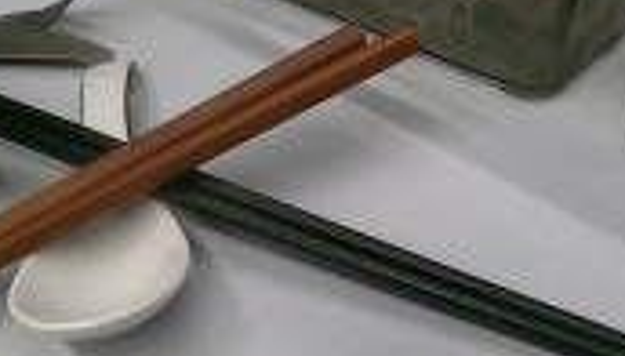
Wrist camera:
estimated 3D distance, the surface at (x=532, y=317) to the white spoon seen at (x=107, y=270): 9.9 cm
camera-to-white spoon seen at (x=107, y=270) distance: 18.9 cm
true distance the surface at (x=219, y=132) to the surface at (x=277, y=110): 1.5 cm
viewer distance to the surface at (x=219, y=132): 19.7 cm
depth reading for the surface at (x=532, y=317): 17.0 cm
